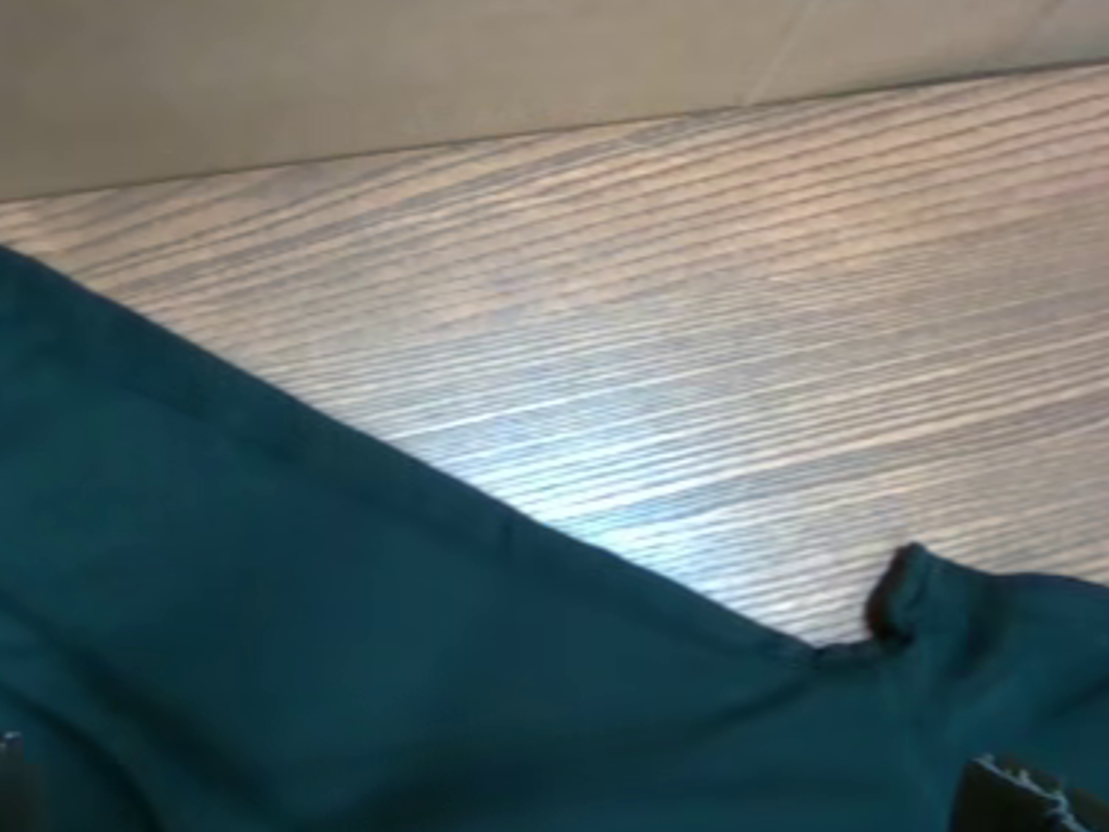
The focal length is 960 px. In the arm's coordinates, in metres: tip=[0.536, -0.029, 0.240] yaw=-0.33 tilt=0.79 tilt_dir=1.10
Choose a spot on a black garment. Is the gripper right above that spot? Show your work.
Black garment: at (432, 753)
Going straight down, the gripper lands at: (393, 775)
Error right in the image ≈ 0.012 m
Error up in the image ≈ 0.007 m
Image right, in the arm's axes = (cos(yaw), sin(yaw)) = (cos(-0.33), sin(-0.33)) = (0.946, -0.324)
Image up, in the arm's axes = (-sin(yaw), cos(yaw)) = (0.324, 0.946)
Move = error right * image right + error up * image up = 0.012 * (0.946, -0.324) + 0.007 * (0.324, 0.946) = (0.014, 0.003) m
New position = tip + move = (0.536, -0.029) + (0.014, 0.003) = (0.550, -0.026) m
Length of the move = sqrt(0.014^2 + 0.003^2) = 0.014 m
Lined up (within 0.02 m)? 0.014 < 0.02, so yes
